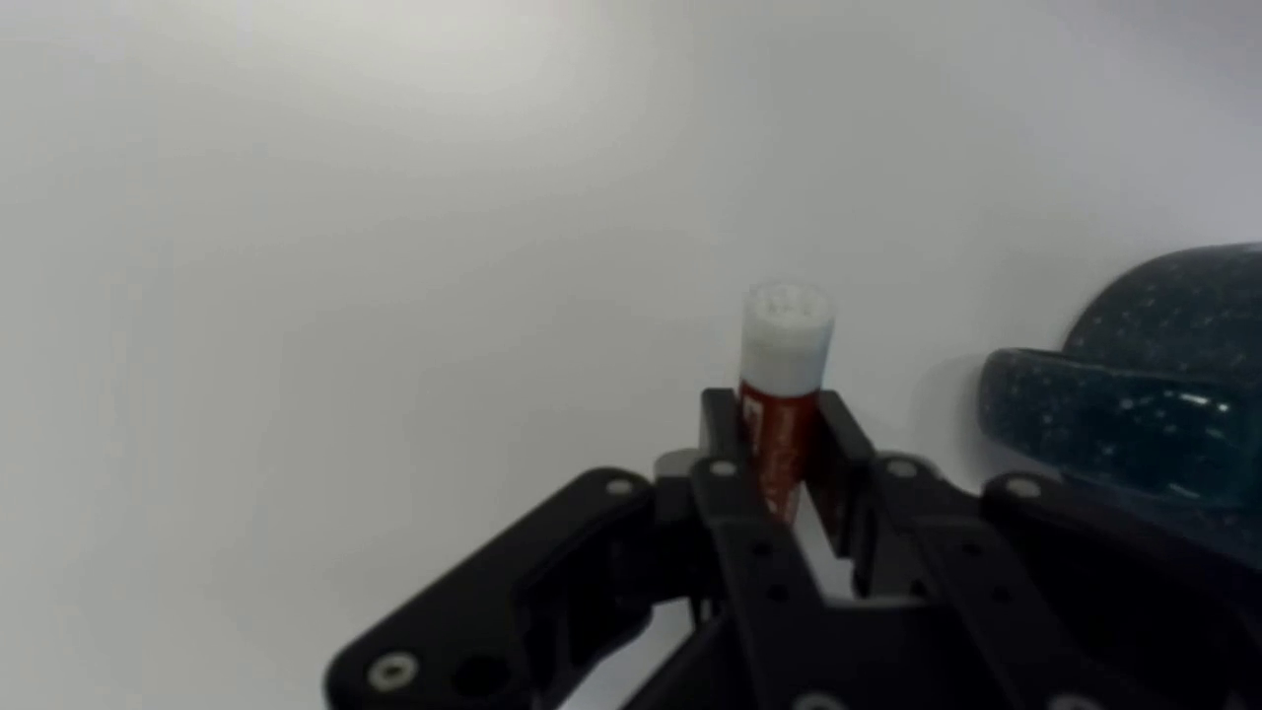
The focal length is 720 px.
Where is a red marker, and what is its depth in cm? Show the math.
Location: (786, 336)
Edge pixels: (740, 399), (816, 405)
Span in the image = √((816 - 740)² + (405 - 399)²) = 76 px
Actual span ≈ 1.7 cm
Distance from the camera = focal length · actual span / span in the image = 720 · 1.7 / 76 = 16.1 cm
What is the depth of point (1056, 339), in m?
0.219
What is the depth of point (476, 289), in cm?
20.3
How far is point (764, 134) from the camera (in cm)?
20.5
